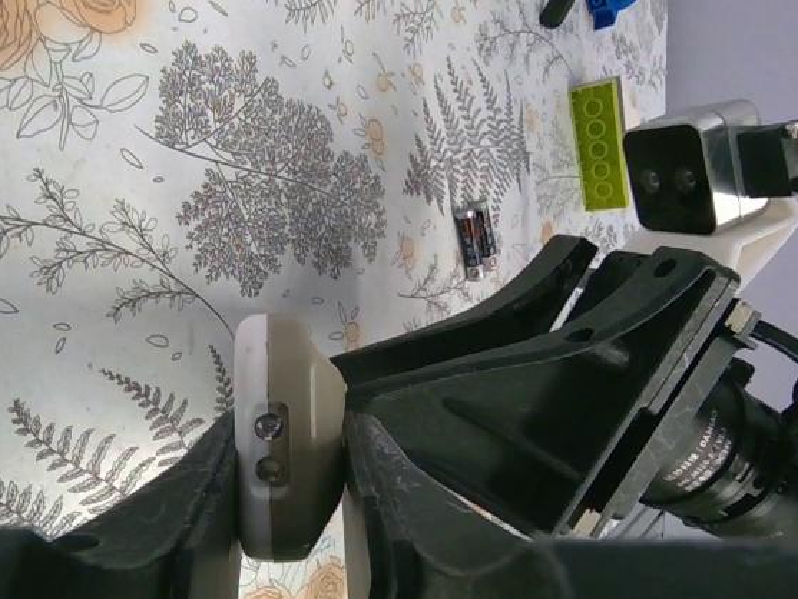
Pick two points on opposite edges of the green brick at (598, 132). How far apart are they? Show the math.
Real size: about 9.5 cm
Opposite edges: (594, 84), (605, 208)
Size in pixels = sqrt((605 - 594)^2 + (208 - 84)^2) = 124 px
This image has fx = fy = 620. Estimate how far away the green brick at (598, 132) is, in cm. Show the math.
Depth = focal length * real size / size in pixels = 620 * 9.5 / 124 = 47.5 cm
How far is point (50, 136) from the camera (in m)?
0.18
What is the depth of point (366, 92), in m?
0.28
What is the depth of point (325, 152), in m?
0.27
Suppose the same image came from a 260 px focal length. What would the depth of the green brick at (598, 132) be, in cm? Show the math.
Depth = focal length * real size / size in pixels = 260 * 9.5 / 124 = 19.9 cm
